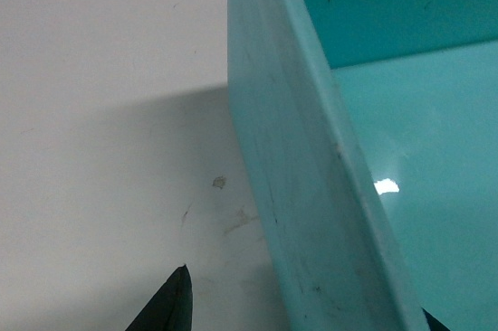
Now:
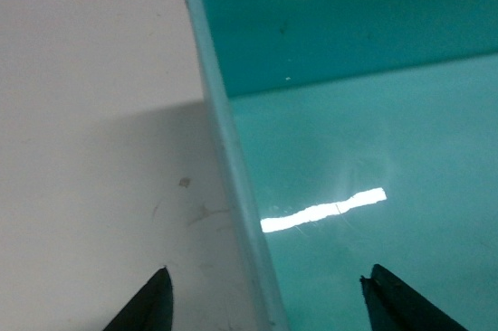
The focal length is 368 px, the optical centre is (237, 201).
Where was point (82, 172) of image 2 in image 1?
[98, 169]
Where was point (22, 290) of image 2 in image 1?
[27, 314]
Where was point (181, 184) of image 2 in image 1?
[215, 184]
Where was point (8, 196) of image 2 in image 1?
[9, 199]
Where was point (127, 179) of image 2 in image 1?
[151, 178]
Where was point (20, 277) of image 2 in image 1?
[25, 297]
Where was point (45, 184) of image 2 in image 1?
[53, 185]
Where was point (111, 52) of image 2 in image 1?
[129, 27]
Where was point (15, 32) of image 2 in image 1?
[14, 0]
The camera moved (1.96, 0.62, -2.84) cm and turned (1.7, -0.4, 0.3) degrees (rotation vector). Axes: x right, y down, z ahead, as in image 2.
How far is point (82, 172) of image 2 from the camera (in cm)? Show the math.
Match in image 1: (98, 169)
Lens distortion: small
Corrected for the turn = (98, 169) rotated by (-1.7, 0.4, -0.3) degrees = (101, 181)
Shift in x = 101 - 82 = 19 px
Pixels from centre = 101 - 237 = -136 px
Depth = (focal length * move right - pixels from centre * move ahead) / shift = (368 * 1.96 - (-136) * (-2.84)) / 19 = (721.28 - 386.24) / 19 = 335.04 / 19 = 17.6 cm
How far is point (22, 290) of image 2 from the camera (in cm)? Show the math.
Match in image 1: (27, 314)
Lens distortion: small
Corrected for the turn = (27, 314) rotated by (-1.7, 0.4, -0.3) degrees = (29, 327)
Shift in y = 327 - 290 = 37 px
Pixels from centre = 327 - 201 = 126 px
Depth = (focal length * move down - pixels from centre * move ahead) / shift = (368 * 0.62 - 126 * (-2.84)) / 37 = (228.16 - (-357.84)) / 37 = 586 / 37 = 15.8 cm
